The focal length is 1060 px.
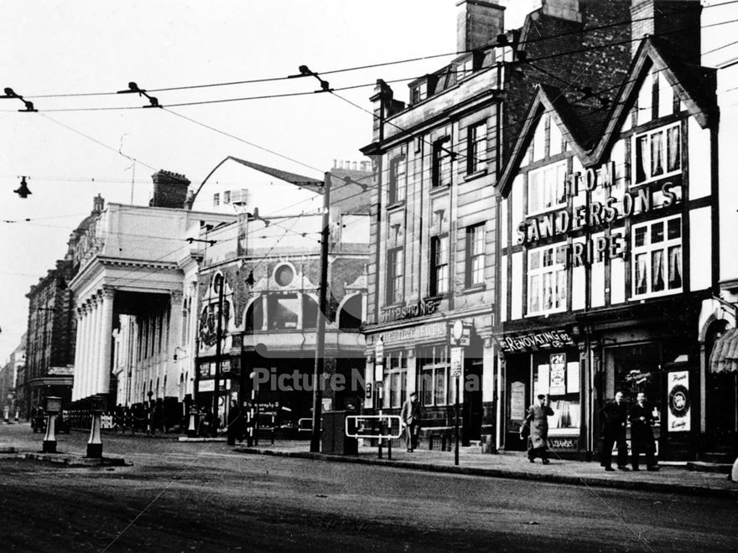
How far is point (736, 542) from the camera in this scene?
10.3 metres

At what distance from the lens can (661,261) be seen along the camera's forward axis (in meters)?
25.6

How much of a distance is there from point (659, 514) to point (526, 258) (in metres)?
18.0

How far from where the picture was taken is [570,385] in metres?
28.6

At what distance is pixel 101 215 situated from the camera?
76.0 meters

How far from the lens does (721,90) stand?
24.1 meters

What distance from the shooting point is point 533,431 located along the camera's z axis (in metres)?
25.7

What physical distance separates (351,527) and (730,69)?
17.2 m

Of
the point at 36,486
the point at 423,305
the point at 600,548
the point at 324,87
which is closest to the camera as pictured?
the point at 600,548

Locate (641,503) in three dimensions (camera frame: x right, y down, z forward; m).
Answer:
(3.83, 3.19, 14.93)

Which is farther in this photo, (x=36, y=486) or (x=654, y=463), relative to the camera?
(x=654, y=463)

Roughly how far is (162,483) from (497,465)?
33.9ft

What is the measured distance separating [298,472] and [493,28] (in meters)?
21.5

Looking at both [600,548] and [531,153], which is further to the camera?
[531,153]

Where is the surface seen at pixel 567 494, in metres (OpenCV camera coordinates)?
(3.02, 3.32, 16.15)

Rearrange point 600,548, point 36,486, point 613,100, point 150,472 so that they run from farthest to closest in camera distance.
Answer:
point 613,100 → point 150,472 → point 36,486 → point 600,548

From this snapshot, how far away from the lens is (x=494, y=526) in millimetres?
10864

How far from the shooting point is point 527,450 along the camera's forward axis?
1094 inches

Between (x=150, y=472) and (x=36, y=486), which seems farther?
(x=150, y=472)

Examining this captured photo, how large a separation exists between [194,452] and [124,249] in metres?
46.2

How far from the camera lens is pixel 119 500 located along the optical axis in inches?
492

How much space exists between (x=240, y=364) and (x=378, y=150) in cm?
1949

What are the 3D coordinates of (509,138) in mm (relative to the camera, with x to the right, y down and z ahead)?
(4305, -4228, 32558)
